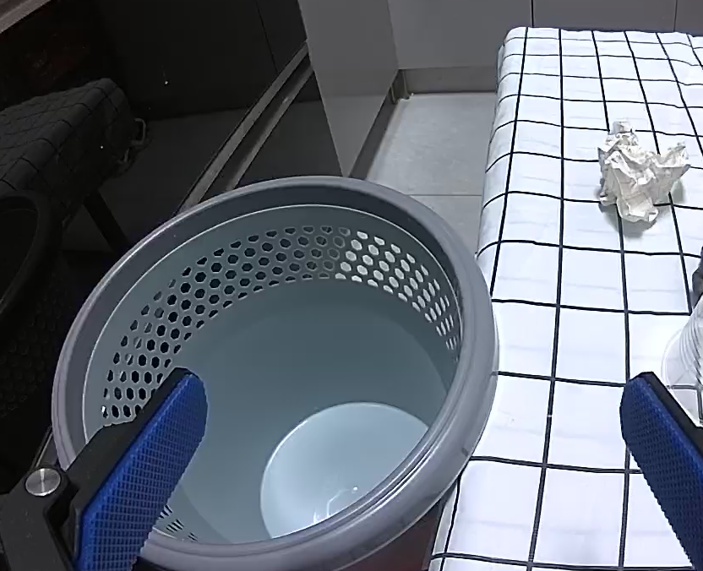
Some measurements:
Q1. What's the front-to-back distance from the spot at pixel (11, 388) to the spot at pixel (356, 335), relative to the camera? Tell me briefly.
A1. Looks like 11.8 cm.

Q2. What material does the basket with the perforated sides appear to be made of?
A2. Plastic

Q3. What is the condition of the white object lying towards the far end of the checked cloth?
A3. Crumpled

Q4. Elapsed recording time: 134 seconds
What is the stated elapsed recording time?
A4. 134 seconds

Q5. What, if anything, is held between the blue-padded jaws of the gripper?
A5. Nothing

